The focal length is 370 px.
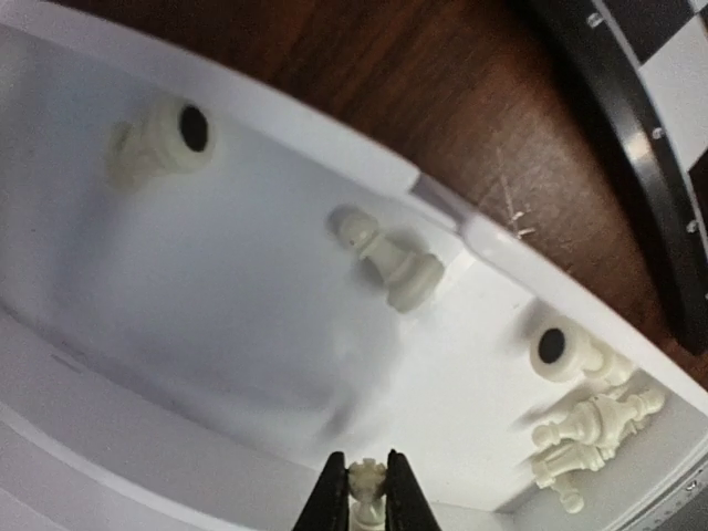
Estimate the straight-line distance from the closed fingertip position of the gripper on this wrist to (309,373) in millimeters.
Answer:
32

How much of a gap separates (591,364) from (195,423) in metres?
0.128

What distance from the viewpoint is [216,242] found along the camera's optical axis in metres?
0.086

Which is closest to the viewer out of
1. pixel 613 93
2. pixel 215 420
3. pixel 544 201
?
pixel 613 93

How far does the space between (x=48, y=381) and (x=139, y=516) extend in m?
0.092

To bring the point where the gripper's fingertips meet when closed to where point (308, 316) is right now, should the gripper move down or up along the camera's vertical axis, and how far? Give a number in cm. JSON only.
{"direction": "up", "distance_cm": 4.2}

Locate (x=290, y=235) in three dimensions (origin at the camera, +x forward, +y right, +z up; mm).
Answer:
(86, -17, 10)

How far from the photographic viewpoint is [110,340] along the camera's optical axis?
0.316ft

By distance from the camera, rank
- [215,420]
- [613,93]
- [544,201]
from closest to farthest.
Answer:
1. [613,93]
2. [544,201]
3. [215,420]

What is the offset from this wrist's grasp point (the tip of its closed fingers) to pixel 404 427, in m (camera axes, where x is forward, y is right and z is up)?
(0.021, 0.012, 0.004)

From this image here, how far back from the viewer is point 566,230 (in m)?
0.094

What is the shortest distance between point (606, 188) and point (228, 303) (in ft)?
0.359

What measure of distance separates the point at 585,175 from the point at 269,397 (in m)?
0.112

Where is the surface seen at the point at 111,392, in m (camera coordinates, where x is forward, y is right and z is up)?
(0.100, -0.084, -0.038)

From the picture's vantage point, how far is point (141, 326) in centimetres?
9.5

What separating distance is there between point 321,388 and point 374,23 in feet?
0.320

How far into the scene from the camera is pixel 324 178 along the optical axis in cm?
8.1

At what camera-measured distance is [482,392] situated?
110 mm

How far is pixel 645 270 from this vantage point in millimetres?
101

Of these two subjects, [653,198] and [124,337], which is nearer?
[653,198]

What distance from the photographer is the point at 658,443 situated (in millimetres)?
100

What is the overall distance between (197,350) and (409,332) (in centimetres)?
6.1

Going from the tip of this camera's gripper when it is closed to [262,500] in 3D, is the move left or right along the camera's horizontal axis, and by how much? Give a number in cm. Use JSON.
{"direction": "left", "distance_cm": 3.3}

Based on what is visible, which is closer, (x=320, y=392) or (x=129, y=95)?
(x=129, y=95)

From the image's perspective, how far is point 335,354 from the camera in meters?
0.101

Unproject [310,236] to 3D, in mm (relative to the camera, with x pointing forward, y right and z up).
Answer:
(87, -13, 9)

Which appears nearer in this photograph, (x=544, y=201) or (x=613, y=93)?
(x=613, y=93)
